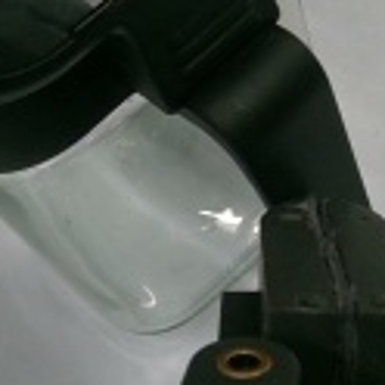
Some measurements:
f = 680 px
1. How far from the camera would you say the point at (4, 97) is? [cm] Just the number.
8
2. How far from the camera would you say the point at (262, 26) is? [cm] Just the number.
9
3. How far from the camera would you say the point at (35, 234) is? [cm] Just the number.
19
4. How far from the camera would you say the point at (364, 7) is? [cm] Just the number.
20
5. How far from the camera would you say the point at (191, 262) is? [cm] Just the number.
17
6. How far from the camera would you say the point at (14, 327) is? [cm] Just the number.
17
